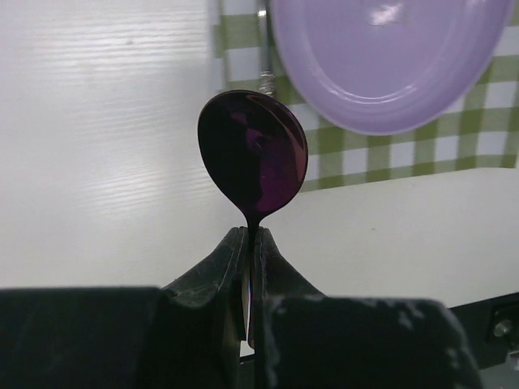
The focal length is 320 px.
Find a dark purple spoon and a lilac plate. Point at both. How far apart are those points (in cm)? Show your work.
Dark purple spoon: pixel (251, 138), depth: about 12.1 cm
Lilac plate: pixel (379, 65), depth: about 27.2 cm
Difference in the image plane: about 13.9 cm
Depth difference = 27.2 - 12.1 = 15.1 cm
Straight-line distance = sqrt(difference in the image plane^2 + depth difference^2) = sqrt(13.9^2 + 15.1^2) = 20.5 cm
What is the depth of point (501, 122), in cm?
31.7
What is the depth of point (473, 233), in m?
0.38
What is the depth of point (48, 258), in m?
0.28
